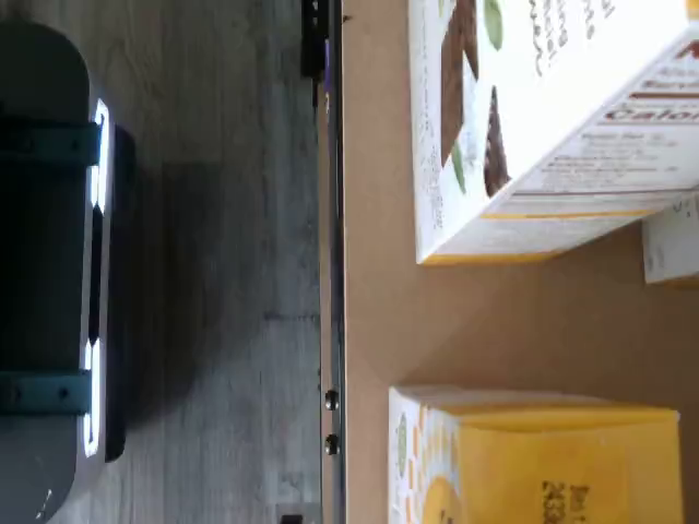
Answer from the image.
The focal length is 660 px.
pixel (250, 478) z distance from camera: 95.2 cm.
Euclidean the chocolate carton near (546, 120)–pixel (250, 478): 91.4 cm.
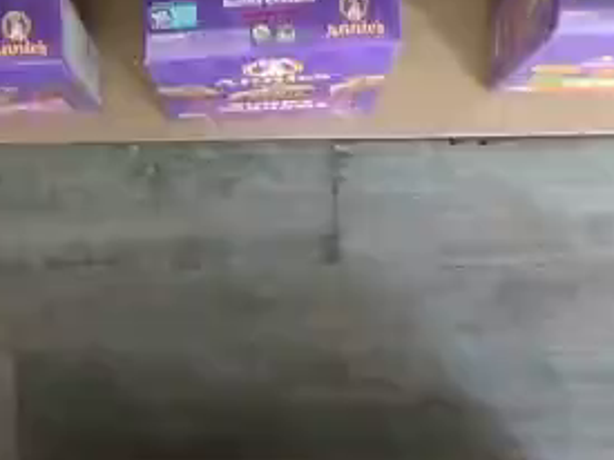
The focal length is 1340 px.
pixel (233, 190) z distance from camera: 100.8 cm.
Euclidean the low shelf near (429, 106)–pixel (277, 396): 24.0 cm.
